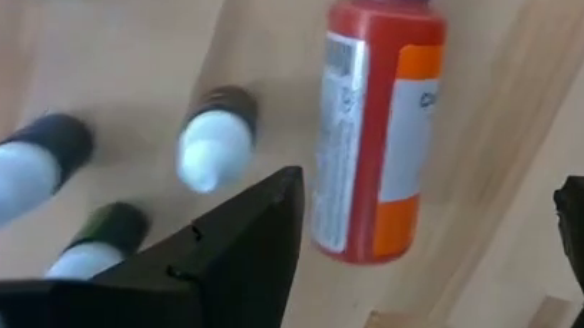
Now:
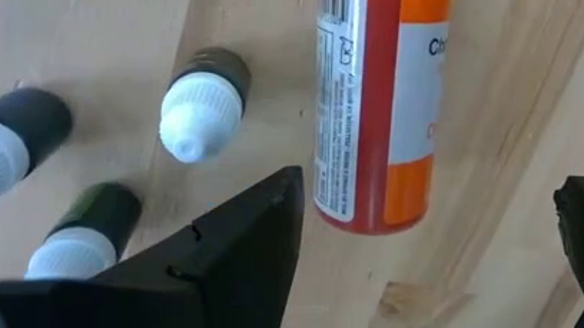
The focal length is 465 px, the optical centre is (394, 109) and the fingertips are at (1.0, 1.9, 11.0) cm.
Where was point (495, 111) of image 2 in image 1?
[479, 159]
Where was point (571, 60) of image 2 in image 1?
[551, 114]
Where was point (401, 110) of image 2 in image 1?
[393, 154]
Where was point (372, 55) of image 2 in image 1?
[370, 104]
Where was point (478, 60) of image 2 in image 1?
[466, 110]
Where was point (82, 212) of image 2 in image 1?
[95, 229]
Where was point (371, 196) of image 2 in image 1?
[362, 229]
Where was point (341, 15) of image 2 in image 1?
[344, 68]
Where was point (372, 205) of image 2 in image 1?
[362, 237]
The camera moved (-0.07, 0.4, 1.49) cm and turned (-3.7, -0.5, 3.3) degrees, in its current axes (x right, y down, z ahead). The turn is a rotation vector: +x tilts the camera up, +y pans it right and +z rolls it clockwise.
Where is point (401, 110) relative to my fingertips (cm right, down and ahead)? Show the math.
Same point in image 1: (393, 154)
Lens distortion: small
Without the rotation = (393, 154) rotated by (3.7, 0.5, -3.3) degrees = (399, 124)
Disparity in y = 124 - 110 = 14 px
Pixels from centre = 124 - 109 = 15 px
Depth = (focal length * move down - pixels from centre * move ahead) / disparity = (465 * 0.4 - 15 * 1.49) / 14 = (186 - 22.35) / 14 = 163.65 / 14 = 11.7 cm
Right of the camera = (x - centre x) * depth / focal length = (401 - 394) * 11.7 / 465 = 0.2 cm
Down from the camera = (y - centre y) * depth / focal length = (110 - 109) * 11.7 / 465 = 0.0 cm
From the fingertips = (right, down, depth) - fingertips = (0.2, 0.0, 11.7) - (1.0, 1.9, 11.0) = (-0.8, -1.9, 0.7) cm
Is that point where the fingertips would close? maybe
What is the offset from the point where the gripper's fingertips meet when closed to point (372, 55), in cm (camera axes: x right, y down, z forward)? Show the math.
Same point in image 1: (370, 104)
Lens distortion: small
Without the rotation = (370, 104) rotated by (3.7, 0.5, -3.3) degrees = (373, 75)
Disparity in y = 75 - 55 = 20 px
Pixels from centre = 75 - 109 = -34 px
Depth = (focal length * move down - pixels from centre * move ahead) / disparity = (465 * 0.4 - (-34) * 1.49) / 20 = (186 - (-50.66)) / 20 = 236.66 / 20 = 11.8 cm
Right of the camera = (x - centre x) * depth / focal length = (372 - 394) * 11.8 / 465 = -0.6 cm
Down from the camera = (y - centre y) * depth / focal length = (55 - 109) * 11.8 / 465 = -1.4 cm
From the fingertips = (right, down, depth) - fingertips = (-0.6, -1.4, 11.8) - (1.0, 1.9, 11.0) = (-1.6, -3.3, 0.8) cm
Is that point where the fingertips would close? no
